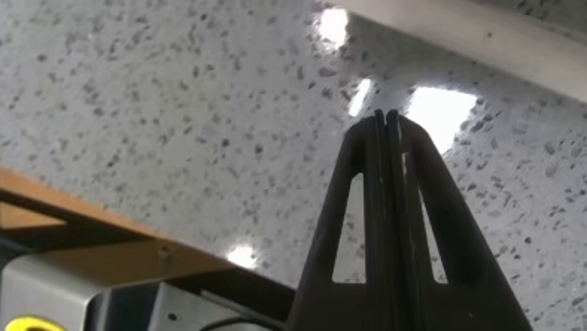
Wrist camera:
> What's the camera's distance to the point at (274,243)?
Roughly 19.2 centimetres.
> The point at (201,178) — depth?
Its depth is about 18.5 centimetres.
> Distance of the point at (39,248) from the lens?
It's 29.3 centimetres away.
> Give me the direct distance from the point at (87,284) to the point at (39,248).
Looks like 3.6 centimetres.
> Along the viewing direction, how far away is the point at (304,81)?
Approximately 15.2 centimetres.
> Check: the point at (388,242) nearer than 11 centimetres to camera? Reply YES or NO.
YES
